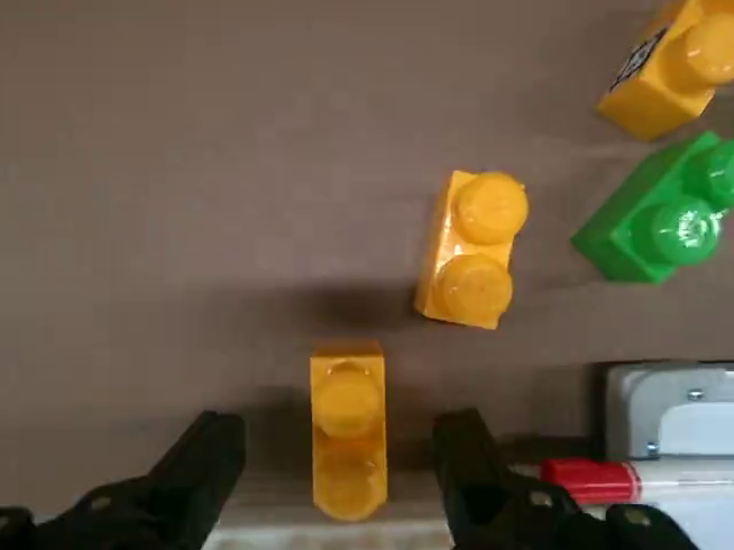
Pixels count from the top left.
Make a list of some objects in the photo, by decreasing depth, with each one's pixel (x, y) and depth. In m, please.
yellow toy brick: [681, 59], 0.175 m
green toy brick: [666, 215], 0.170 m
yellow toy brick: [348, 384], 0.166 m
yellow toy brick: [466, 280], 0.165 m

